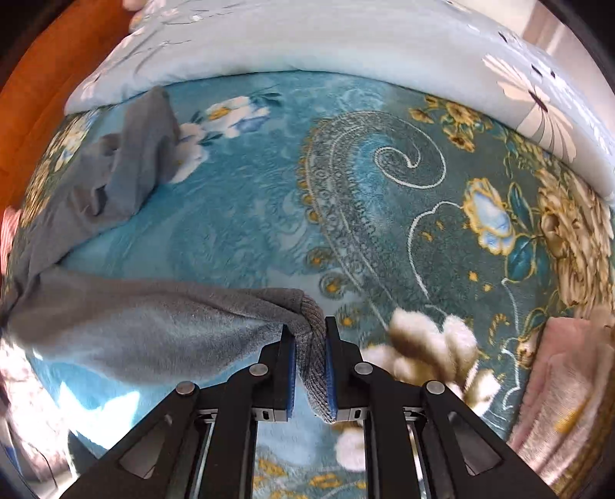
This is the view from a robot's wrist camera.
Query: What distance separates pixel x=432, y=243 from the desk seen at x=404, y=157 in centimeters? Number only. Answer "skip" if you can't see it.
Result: skip
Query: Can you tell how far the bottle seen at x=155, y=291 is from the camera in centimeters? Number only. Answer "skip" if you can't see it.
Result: skip
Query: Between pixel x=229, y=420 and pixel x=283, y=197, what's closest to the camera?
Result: pixel x=229, y=420
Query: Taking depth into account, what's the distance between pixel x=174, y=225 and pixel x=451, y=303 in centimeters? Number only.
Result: 28.0
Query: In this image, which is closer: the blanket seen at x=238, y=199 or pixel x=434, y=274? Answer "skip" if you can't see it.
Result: pixel x=434, y=274
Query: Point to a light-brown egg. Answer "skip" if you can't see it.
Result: skip
